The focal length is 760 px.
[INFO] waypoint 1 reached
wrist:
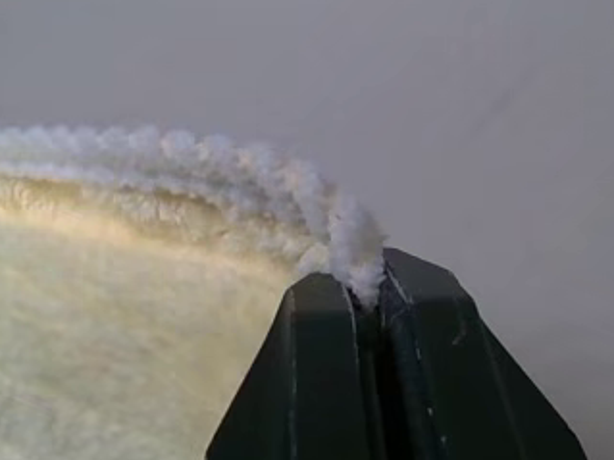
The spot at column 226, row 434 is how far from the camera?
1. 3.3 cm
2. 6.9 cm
2. 6.9 cm
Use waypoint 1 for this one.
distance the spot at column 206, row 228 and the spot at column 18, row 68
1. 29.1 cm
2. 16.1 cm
1. 29.1 cm
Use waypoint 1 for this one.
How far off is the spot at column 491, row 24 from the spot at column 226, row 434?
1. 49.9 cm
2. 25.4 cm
2. 25.4 cm
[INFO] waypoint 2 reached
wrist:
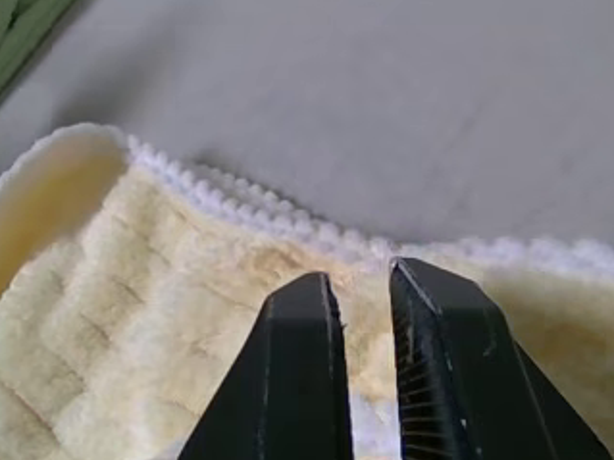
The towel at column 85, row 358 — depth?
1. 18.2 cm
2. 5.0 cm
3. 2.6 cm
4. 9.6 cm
1. 18.2 cm
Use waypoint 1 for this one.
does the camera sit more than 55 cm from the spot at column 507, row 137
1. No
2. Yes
1. No
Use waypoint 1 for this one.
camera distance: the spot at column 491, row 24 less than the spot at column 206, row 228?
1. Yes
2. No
2. No
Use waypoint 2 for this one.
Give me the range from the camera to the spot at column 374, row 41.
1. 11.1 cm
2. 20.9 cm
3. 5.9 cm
2. 20.9 cm
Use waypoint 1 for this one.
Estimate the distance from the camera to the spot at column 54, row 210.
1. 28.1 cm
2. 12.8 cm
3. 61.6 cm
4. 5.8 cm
2. 12.8 cm
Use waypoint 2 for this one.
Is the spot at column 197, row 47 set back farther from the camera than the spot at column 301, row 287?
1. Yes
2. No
1. Yes
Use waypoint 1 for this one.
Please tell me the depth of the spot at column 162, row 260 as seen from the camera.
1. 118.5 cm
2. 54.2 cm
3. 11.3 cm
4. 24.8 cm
3. 11.3 cm
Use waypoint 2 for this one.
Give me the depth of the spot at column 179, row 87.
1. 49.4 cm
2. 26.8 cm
2. 26.8 cm
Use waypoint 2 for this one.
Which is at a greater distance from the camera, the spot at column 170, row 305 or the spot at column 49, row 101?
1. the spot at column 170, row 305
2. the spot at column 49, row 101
2. the spot at column 49, row 101
